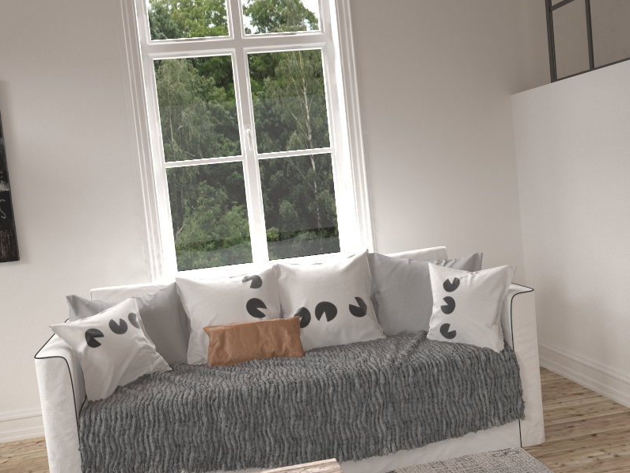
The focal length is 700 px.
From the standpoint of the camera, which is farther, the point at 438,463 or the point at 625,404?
the point at 625,404

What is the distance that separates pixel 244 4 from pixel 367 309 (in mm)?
1885

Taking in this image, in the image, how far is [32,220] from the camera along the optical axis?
3.55m

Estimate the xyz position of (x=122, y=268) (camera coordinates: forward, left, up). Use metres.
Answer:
(3.64, 1.00, -0.16)

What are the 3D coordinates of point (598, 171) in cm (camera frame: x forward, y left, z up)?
(325, -131, 30)

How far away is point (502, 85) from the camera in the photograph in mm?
3979

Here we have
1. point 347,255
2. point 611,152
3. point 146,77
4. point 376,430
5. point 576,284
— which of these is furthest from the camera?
point 347,255

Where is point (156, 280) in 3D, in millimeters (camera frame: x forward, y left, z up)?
(3683, 833, -228)

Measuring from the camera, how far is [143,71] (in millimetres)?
3768

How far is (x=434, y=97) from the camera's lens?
390cm

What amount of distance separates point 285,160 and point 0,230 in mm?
1532

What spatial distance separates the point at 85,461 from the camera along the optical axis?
252cm

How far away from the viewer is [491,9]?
394 centimetres

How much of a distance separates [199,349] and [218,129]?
1419 mm

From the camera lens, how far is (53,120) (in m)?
3.53

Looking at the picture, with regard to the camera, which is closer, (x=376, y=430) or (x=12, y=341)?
(x=376, y=430)

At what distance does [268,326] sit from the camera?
117 inches

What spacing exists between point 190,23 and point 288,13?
0.55 m

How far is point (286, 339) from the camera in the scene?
2952 millimetres

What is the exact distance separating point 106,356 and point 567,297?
232 cm

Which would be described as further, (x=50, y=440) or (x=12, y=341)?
(x=12, y=341)

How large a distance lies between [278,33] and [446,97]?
3.30 feet

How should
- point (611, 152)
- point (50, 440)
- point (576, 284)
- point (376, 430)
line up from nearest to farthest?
1. point (50, 440)
2. point (376, 430)
3. point (611, 152)
4. point (576, 284)
